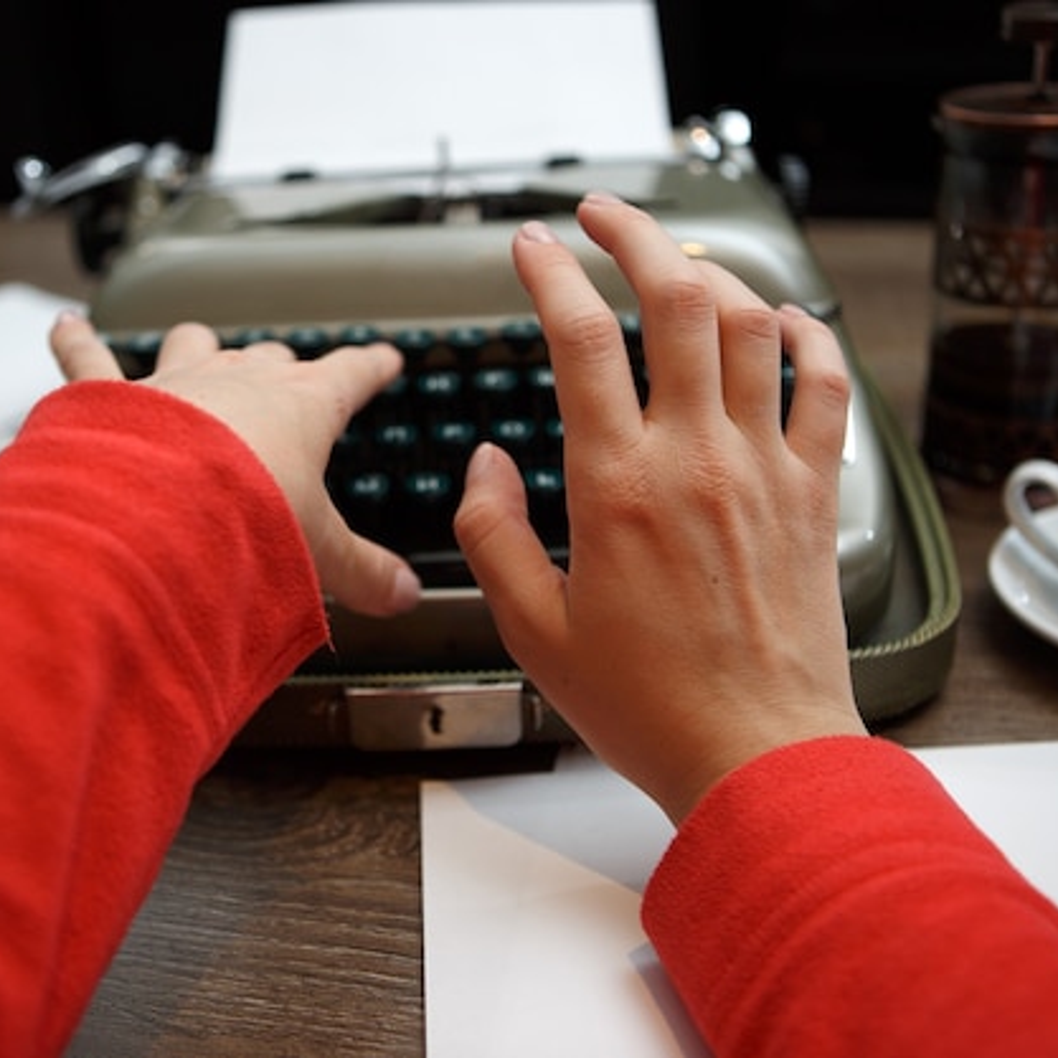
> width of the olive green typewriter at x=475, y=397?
Approx. 286 mm
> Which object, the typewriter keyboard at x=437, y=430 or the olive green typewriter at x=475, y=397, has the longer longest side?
The olive green typewriter
